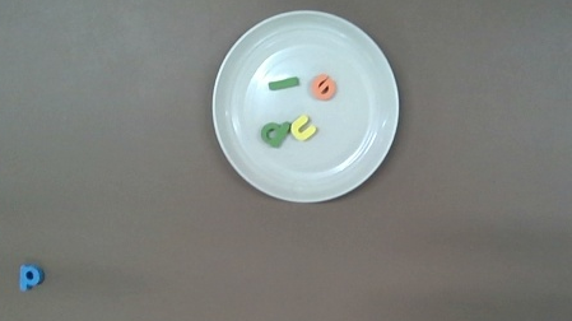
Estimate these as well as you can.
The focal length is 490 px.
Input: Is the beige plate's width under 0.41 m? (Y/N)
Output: Y
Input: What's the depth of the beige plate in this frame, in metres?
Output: 0.556 m
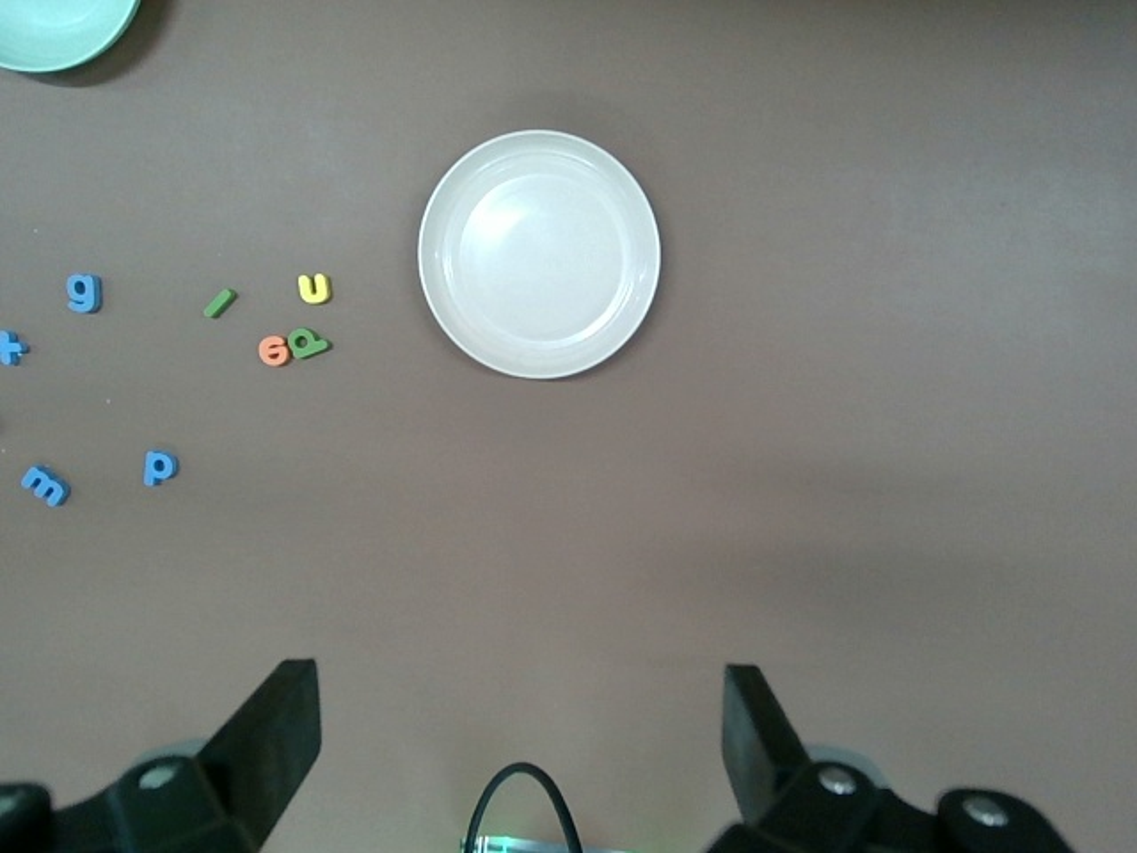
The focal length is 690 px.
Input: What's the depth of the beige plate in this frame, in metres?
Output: 0.582 m
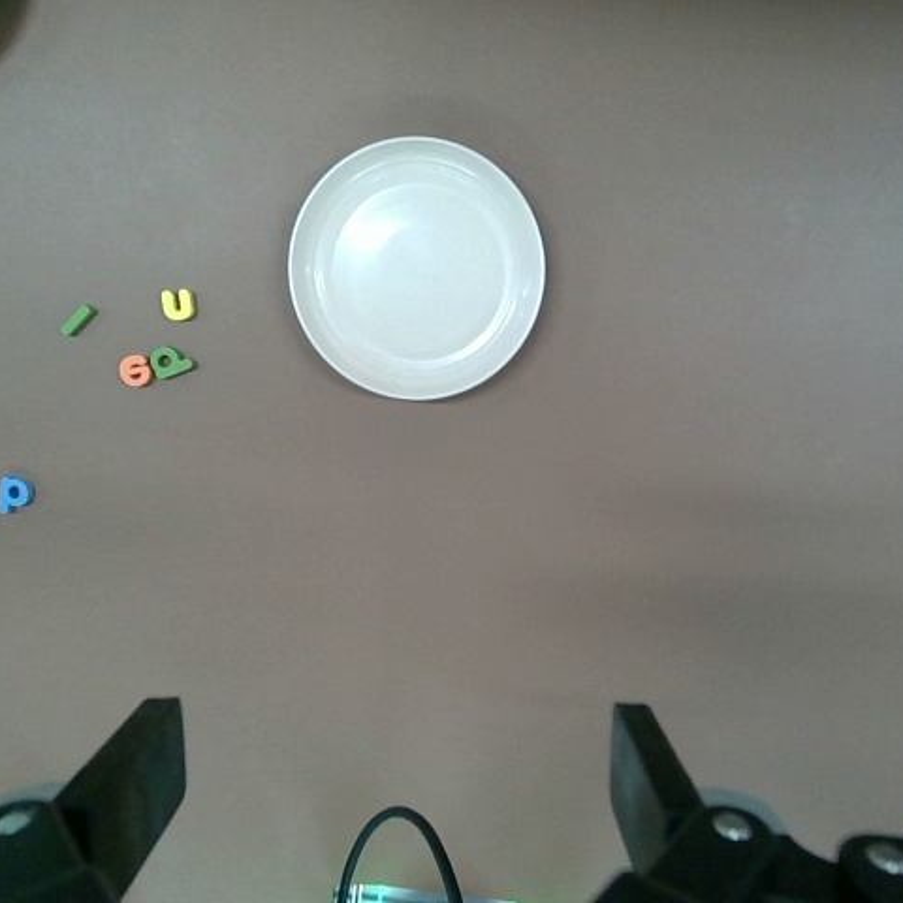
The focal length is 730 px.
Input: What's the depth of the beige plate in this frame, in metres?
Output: 0.582 m
